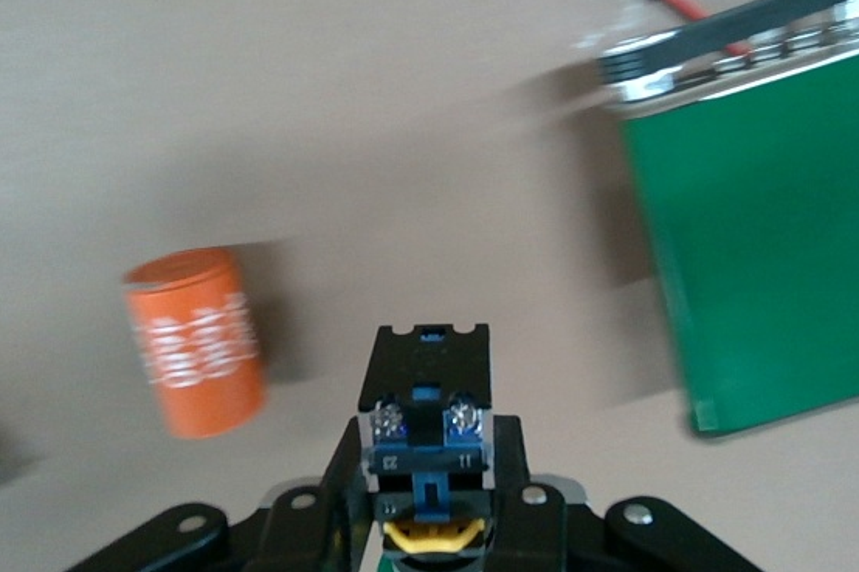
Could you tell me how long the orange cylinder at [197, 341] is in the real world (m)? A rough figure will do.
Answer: approx. 0.09 m
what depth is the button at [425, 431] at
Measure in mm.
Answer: approx. 132 mm
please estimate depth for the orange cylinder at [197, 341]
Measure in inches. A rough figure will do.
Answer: approx. 11 in
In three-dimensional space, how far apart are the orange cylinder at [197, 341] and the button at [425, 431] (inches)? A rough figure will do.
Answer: approx. 7 in
